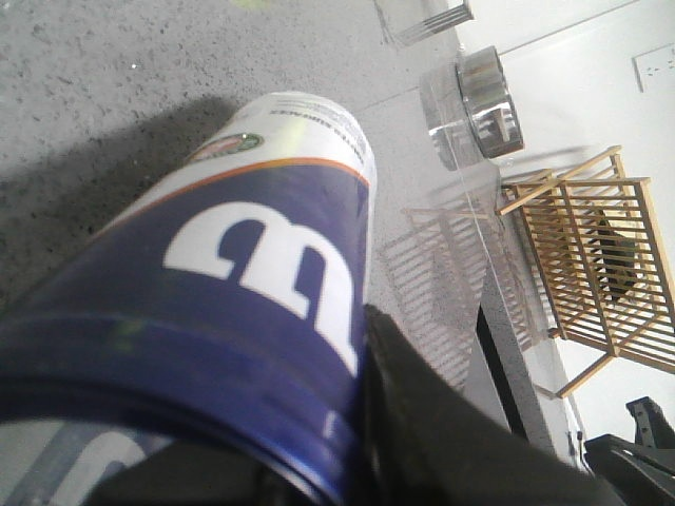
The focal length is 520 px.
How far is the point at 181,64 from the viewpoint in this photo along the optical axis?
9.59 inches

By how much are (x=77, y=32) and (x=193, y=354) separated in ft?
0.54

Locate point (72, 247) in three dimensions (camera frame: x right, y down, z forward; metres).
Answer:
(-0.085, 0.006, 0.166)

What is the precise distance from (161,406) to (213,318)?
15 mm

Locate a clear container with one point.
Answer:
(475,105)

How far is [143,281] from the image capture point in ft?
0.28

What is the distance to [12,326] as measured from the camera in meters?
0.08

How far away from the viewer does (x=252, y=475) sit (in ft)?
0.20

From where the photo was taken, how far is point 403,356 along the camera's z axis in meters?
0.10

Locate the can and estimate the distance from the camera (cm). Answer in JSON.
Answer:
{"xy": [263, 265], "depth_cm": 9.7}

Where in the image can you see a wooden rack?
(601,265)

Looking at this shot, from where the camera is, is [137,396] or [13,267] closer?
[137,396]

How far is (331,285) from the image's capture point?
4.13 inches

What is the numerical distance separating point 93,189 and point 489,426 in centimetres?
15.5

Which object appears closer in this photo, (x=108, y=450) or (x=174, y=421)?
(x=174, y=421)

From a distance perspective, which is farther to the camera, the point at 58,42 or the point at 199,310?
the point at 58,42

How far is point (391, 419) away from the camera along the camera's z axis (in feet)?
0.25

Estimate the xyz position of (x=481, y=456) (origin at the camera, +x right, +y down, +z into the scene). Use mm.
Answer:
(18, 29, 66)

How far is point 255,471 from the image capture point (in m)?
0.06
